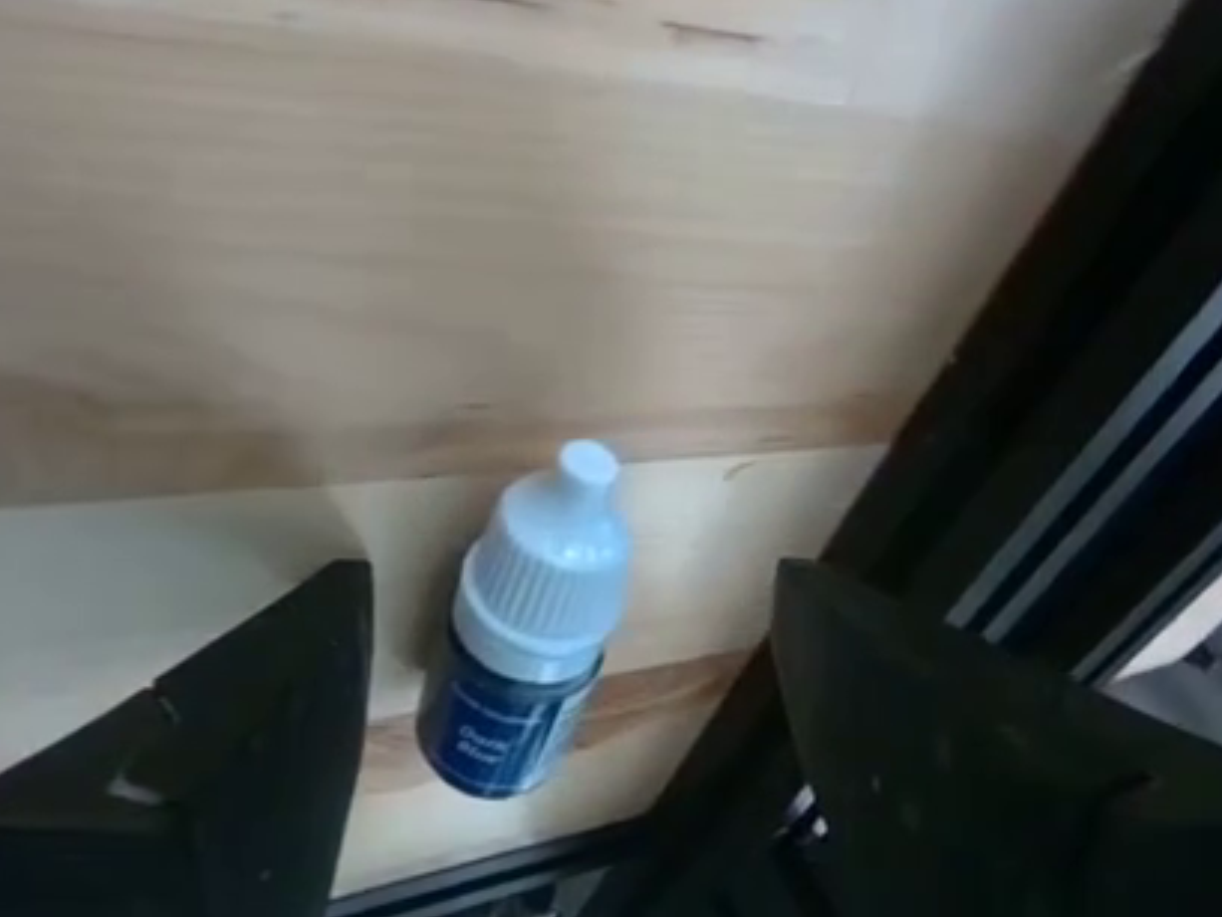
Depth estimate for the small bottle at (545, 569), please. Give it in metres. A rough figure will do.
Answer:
0.10 metres
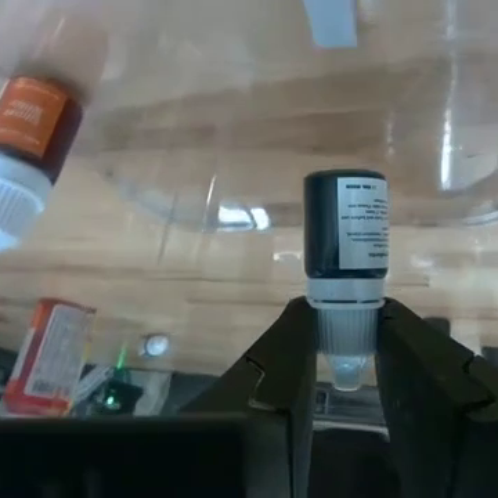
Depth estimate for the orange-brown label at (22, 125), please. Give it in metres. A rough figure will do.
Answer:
0.10 metres
